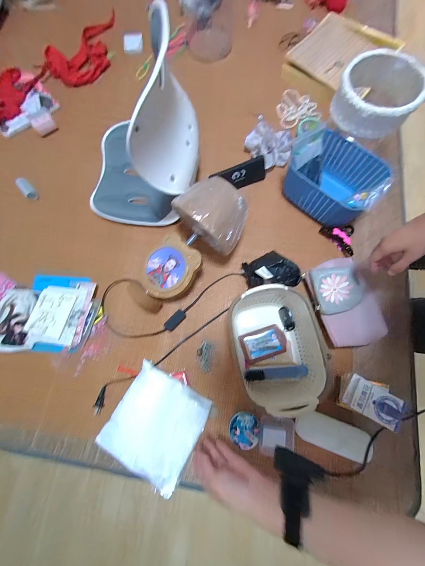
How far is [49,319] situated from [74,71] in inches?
32.50

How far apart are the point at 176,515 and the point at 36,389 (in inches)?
51.61

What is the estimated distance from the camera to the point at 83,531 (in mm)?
1199

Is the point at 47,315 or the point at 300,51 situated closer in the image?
the point at 47,315

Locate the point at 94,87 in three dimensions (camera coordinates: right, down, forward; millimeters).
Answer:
(-400, -663, 748)

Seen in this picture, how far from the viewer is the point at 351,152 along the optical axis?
22.37 inches

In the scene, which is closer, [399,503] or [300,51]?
[399,503]

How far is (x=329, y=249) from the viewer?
24.04 inches

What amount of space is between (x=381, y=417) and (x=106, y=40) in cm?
134.2

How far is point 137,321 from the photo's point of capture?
565 millimetres

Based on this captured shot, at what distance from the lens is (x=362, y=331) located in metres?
0.51

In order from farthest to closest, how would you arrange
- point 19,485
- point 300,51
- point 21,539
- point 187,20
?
point 19,485
point 21,539
point 187,20
point 300,51

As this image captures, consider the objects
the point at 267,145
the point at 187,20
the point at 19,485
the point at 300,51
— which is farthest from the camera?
the point at 19,485

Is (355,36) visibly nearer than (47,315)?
No

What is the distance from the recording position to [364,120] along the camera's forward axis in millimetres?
497

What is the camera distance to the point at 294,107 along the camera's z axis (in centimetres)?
71.7

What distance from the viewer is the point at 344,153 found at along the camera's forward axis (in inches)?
22.84

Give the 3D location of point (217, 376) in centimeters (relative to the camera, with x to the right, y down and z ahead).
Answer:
(1.1, 22.2, 52.8)

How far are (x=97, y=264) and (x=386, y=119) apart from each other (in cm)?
77.6

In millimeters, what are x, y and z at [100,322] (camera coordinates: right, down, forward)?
(-290, 104, 573)

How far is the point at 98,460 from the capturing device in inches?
19.00

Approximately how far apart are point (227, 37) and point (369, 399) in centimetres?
118.3

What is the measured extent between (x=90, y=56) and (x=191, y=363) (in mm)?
1072
